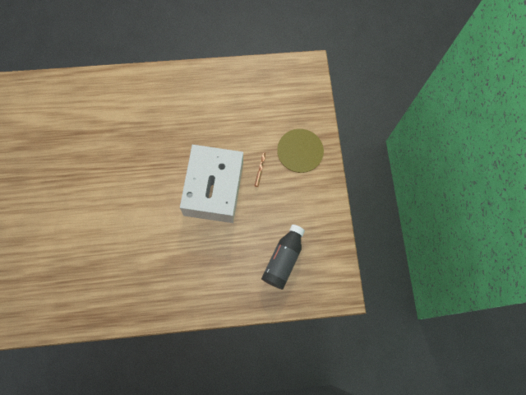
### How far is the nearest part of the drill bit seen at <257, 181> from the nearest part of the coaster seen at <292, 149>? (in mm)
27 millimetres

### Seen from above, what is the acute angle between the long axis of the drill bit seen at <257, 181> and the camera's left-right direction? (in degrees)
77 deg

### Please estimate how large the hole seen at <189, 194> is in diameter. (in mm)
13 millimetres

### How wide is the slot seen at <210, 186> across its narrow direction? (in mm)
14 millimetres

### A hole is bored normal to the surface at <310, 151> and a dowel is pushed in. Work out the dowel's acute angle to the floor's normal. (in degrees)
0 deg

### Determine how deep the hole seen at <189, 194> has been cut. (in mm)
11 millimetres

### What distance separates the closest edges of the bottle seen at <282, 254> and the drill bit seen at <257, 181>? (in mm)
116 millimetres

